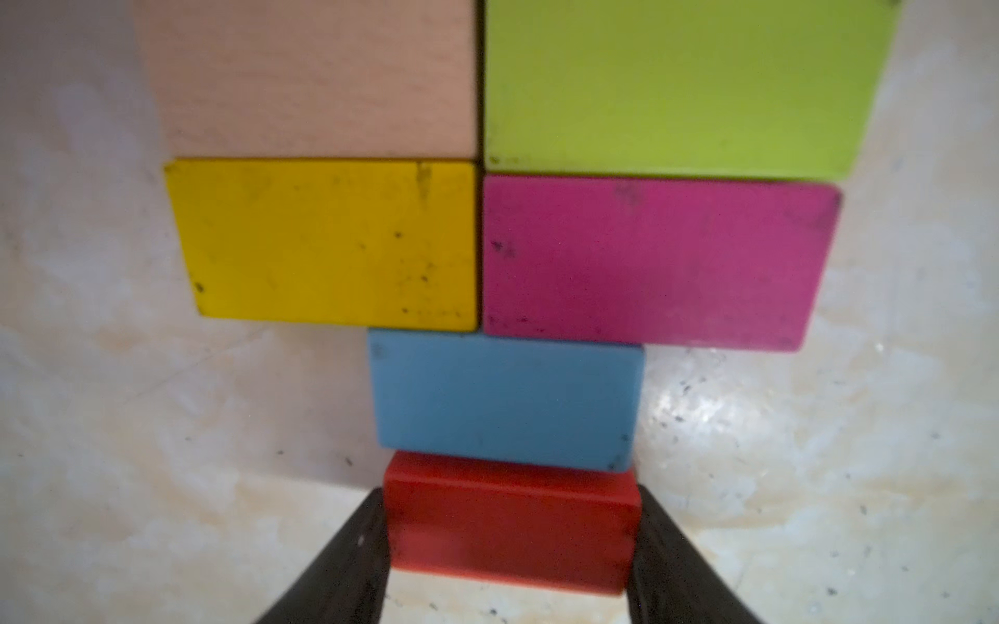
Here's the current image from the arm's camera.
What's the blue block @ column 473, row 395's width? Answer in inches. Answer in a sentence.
The blue block @ column 473, row 395 has a width of 1.1 in.
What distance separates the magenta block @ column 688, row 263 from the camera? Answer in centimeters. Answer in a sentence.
From the lens, the magenta block @ column 688, row 263 is about 6.3 cm away.
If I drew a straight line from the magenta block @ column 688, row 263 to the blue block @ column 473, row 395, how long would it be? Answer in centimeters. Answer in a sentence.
In the real scene, the magenta block @ column 688, row 263 and the blue block @ column 473, row 395 are separated by 4.9 cm, point to point.
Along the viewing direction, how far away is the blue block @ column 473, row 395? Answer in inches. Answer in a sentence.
The distance from the camera to the blue block @ column 473, row 395 is 3.0 in.
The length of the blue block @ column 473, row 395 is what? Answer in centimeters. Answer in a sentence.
Physically, the blue block @ column 473, row 395 is about 5.7 cm in length.
